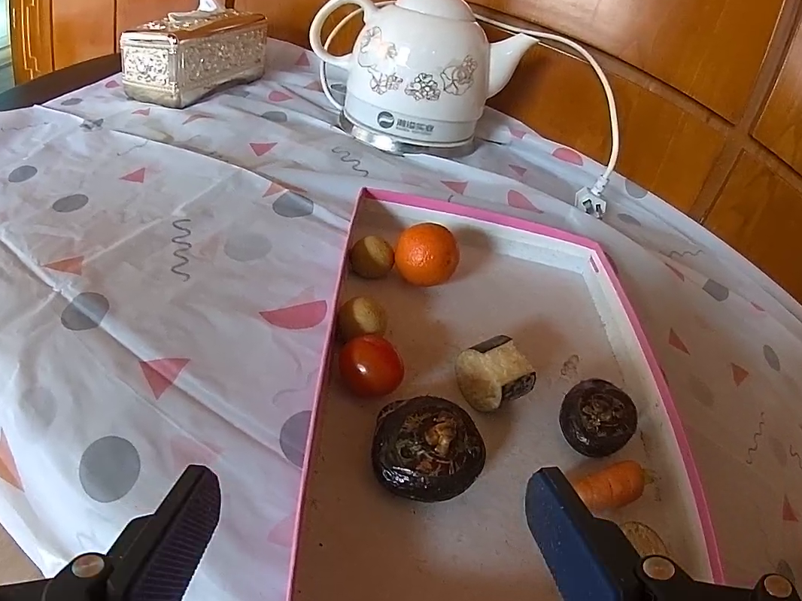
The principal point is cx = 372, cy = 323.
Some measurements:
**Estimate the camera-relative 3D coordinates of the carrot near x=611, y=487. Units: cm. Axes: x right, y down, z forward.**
(10.9, 6.5, 18.4)

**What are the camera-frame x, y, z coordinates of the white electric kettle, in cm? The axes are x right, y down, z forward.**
(4.8, -25.2, 36.9)

